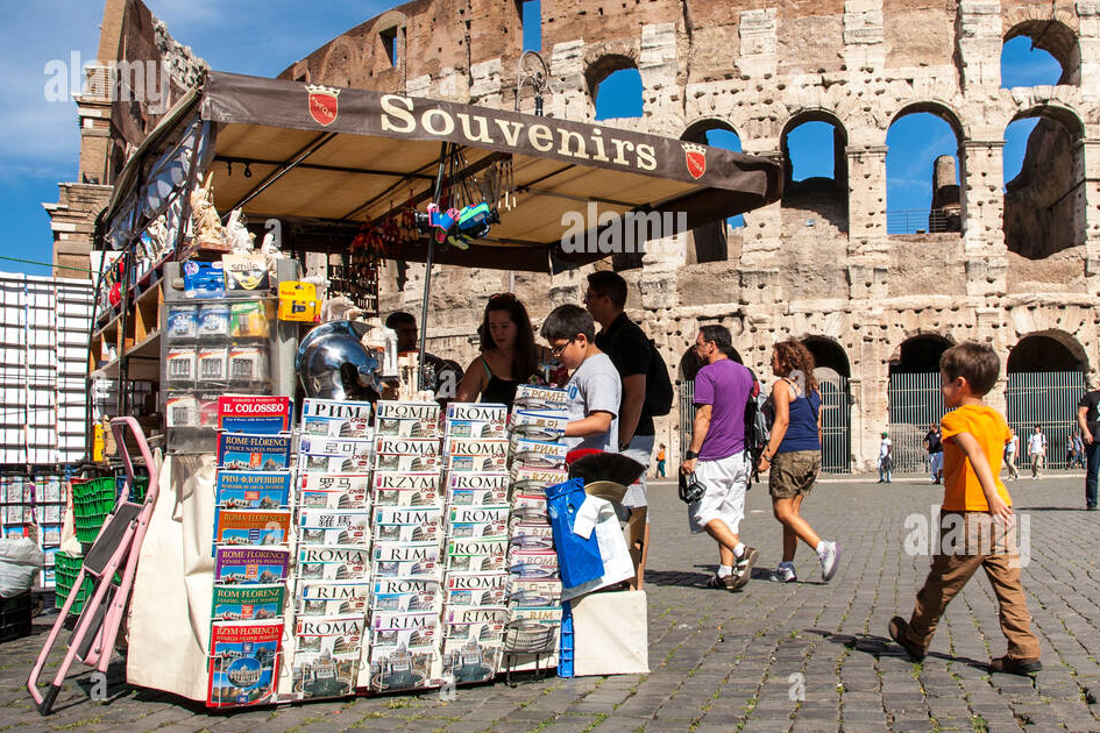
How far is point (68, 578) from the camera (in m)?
6.098
